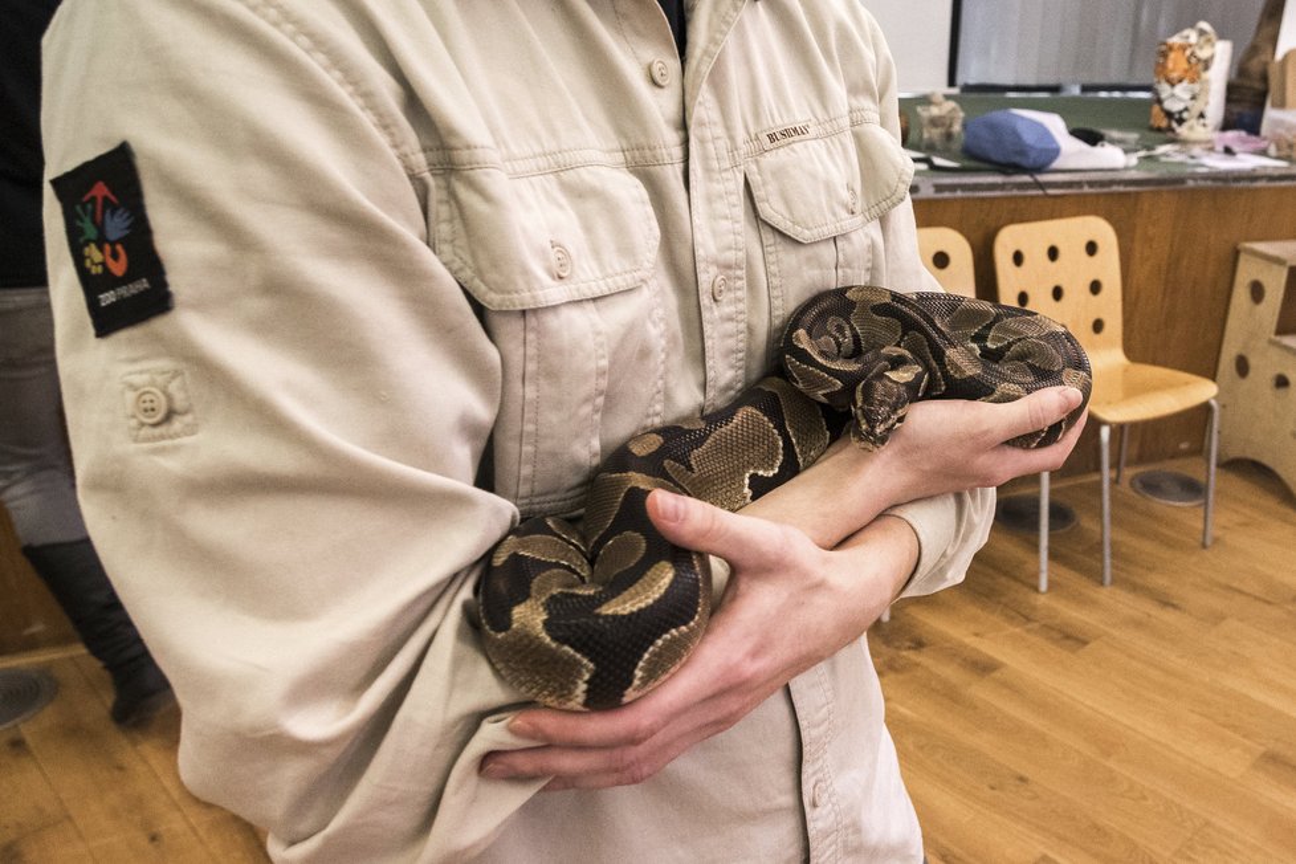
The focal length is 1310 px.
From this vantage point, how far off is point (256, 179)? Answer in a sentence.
The depth at point (256, 179) is 75.4 cm.
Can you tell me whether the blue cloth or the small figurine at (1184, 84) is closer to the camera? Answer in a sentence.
Between the blue cloth and the small figurine at (1184, 84), the one that comes first in depth is the blue cloth.
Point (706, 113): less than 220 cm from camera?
yes
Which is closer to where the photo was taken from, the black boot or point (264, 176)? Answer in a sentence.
Weighing the black boot against point (264, 176) for camera distance, the nearer is point (264, 176).
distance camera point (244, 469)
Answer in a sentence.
Point (244, 469) sits 75.7 cm from the camera.
